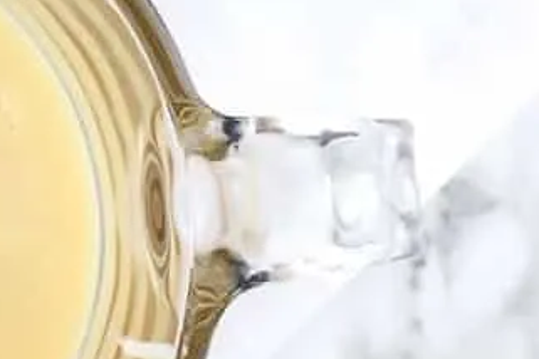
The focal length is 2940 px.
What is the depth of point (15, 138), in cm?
59.1
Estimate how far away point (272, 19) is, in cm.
64.0
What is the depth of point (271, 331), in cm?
64.2
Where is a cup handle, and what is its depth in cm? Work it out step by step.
Location: (301, 197)
Edges: (188, 190), (418, 202)
Span in the image = √((418 − 188)² + (202 − 190)²) = 230 px
Real span ≈ 4.2 cm
Distance from the camera = focal length × real span ÷ span in the image = 2940 × 4.2 ÷ 230 = 53.7 cm
